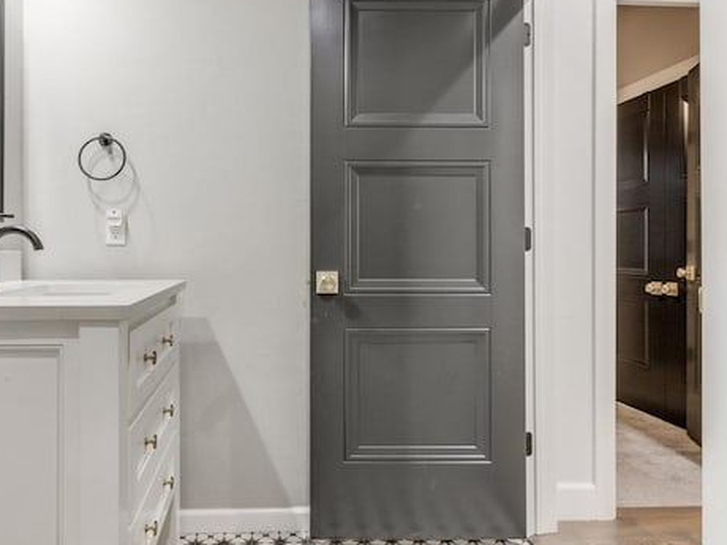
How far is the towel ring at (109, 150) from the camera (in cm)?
222.1
